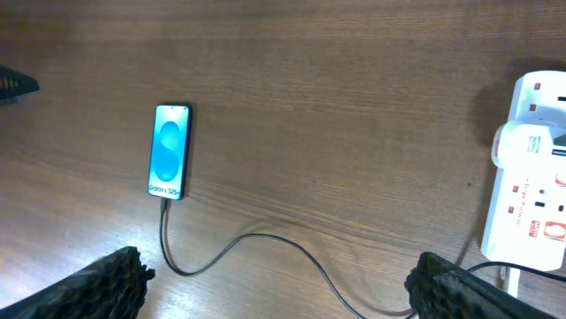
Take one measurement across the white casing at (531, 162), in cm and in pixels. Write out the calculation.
Actual size ≈ 20.4 cm
Edges: (521, 264), (542, 70)
Size in pixels = √((542 − 521)² + (264 − 70)²) = 195 px
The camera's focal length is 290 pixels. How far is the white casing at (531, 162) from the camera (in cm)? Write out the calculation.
Distance = focal length × actual size / size in pixels = 290 × 20.4 / 195 = 30.3 cm
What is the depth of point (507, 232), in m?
0.303
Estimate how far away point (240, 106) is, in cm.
45.0
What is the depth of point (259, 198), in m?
0.433
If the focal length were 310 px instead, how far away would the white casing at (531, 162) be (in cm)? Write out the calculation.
Distance = focal length × actual size / size in pixels = 310 × 20.4 / 195 = 32.4 cm
